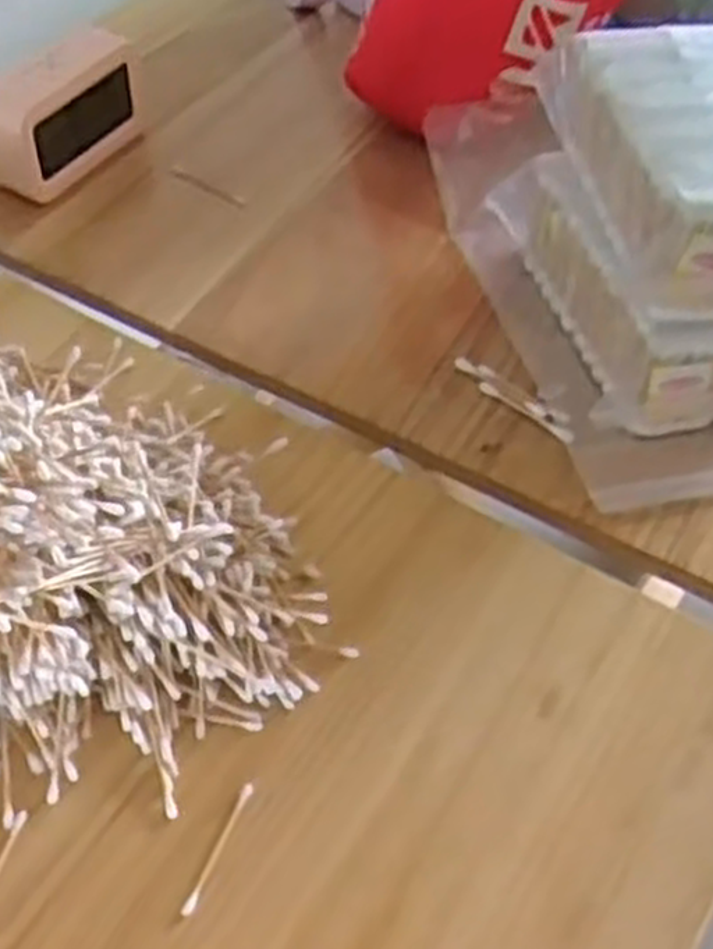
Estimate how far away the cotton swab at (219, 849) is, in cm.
54.3
